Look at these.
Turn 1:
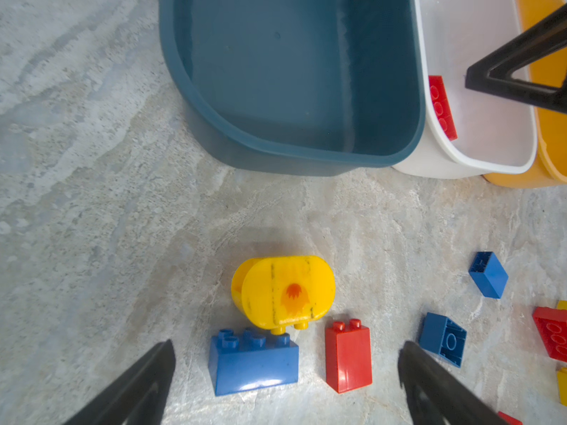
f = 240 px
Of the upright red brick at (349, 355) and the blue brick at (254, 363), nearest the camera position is the blue brick.
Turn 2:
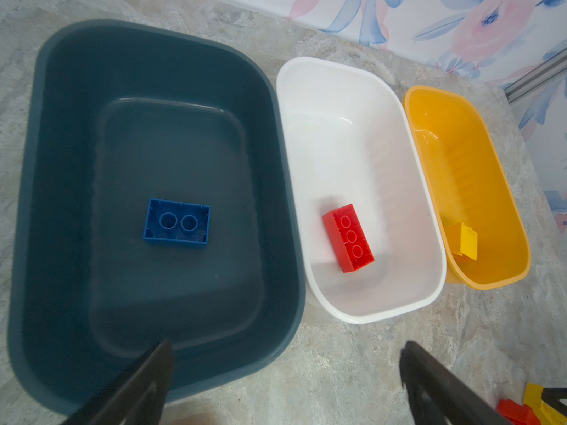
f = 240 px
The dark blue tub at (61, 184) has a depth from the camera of 162 millimetres.
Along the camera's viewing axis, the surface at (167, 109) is 240 millimetres out.
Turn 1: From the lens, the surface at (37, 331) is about 121 millimetres away.
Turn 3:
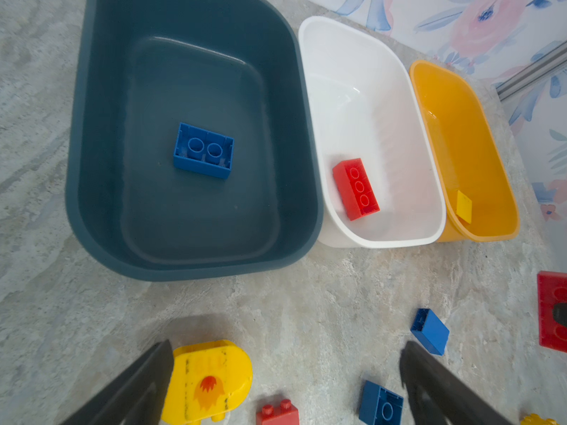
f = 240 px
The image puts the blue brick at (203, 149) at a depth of 212 millimetres.
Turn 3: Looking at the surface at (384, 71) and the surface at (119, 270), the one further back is the surface at (384, 71).
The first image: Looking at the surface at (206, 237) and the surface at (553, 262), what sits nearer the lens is the surface at (206, 237).
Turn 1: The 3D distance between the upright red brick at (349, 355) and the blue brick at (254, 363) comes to 80 millimetres.
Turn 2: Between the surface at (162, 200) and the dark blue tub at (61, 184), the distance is 61 millimetres.
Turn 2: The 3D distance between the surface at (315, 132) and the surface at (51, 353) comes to 296 millimetres.
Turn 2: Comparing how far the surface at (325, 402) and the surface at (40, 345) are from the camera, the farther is the surface at (325, 402).
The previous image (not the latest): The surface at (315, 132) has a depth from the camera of 305 millimetres.
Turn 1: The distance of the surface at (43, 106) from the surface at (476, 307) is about 406 millimetres.
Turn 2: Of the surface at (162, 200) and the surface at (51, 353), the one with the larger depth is the surface at (162, 200).
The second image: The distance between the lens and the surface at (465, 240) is 307 millimetres.
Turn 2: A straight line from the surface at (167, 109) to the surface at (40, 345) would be 198 millimetres long.
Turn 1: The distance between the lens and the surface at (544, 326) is 302 millimetres.
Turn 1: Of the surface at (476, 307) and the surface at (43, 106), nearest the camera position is the surface at (43, 106).
